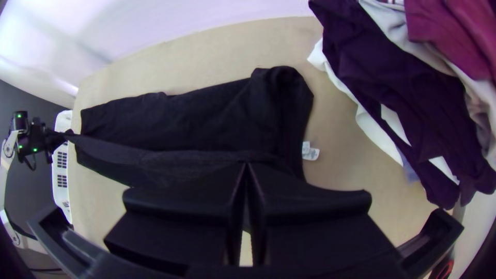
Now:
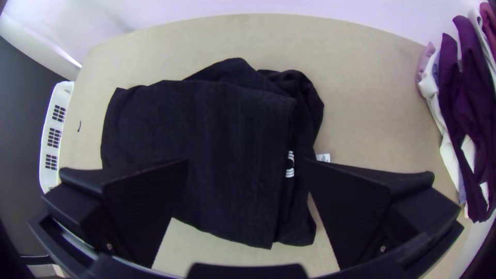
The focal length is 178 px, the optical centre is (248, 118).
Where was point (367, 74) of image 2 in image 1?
[253, 65]
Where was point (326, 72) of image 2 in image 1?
[216, 74]
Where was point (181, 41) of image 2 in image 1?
[133, 70]
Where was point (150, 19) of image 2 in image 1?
[119, 51]
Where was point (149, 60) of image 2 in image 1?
[117, 88]
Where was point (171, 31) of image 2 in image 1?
[128, 63]
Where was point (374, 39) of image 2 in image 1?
[268, 30]
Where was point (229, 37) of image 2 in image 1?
[159, 63]
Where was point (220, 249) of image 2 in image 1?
hidden
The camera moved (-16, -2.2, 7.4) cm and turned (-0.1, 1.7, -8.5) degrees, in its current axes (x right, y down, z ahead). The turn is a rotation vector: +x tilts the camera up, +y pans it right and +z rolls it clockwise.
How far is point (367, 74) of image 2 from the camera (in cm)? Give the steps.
Match in image 1: (253, 65)
Lens distortion: too large to triangulate
Depth ~ 21.0 cm
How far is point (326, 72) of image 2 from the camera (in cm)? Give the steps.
Match in image 1: (216, 74)
Lens distortion: too large to triangulate
Depth ~ 22.3 cm
